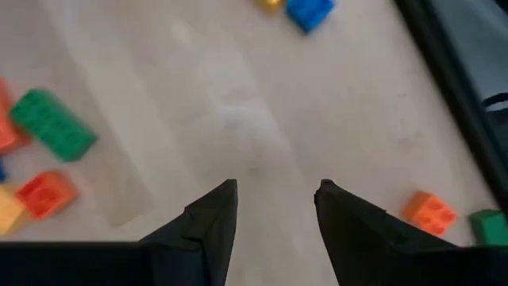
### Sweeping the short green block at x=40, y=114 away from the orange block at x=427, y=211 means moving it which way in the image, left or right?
left

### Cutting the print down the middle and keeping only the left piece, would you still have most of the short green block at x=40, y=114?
yes

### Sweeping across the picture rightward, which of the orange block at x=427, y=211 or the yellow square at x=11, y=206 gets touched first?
the yellow square

